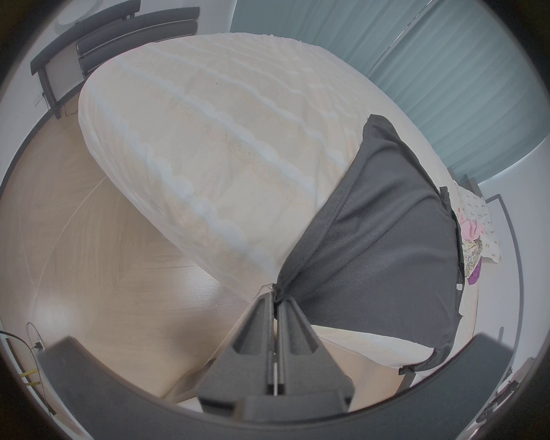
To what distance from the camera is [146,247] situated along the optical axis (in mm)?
416

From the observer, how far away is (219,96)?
13.7 centimetres

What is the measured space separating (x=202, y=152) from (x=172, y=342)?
1.908 feet

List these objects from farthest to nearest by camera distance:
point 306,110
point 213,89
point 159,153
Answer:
point 306,110 > point 213,89 > point 159,153

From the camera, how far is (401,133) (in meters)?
0.37

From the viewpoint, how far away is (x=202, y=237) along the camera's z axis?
0.392 feet

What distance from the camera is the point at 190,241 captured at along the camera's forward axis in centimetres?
13.4

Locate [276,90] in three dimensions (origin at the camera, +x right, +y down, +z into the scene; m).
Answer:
(0.003, -0.195, 0.180)

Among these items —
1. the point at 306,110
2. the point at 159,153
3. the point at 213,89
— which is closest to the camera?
the point at 159,153

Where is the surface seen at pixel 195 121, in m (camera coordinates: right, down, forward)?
(-0.077, -0.095, 0.117)

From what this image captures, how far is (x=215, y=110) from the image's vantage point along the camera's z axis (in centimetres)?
12.8

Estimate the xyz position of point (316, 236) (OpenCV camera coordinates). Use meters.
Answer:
(0.034, 0.013, 0.116)

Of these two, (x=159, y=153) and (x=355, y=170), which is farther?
(x=355, y=170)

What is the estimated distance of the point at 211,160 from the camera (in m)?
0.11

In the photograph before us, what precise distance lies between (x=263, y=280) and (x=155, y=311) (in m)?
0.51

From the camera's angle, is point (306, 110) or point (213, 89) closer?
point (213, 89)

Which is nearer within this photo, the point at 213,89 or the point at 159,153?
the point at 159,153

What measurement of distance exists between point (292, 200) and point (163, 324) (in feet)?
1.85

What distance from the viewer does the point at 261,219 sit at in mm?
113

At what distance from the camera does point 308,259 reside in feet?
0.37

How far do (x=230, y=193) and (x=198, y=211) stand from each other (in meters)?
0.03

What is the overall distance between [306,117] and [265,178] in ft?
0.43

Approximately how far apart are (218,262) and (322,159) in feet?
0.50
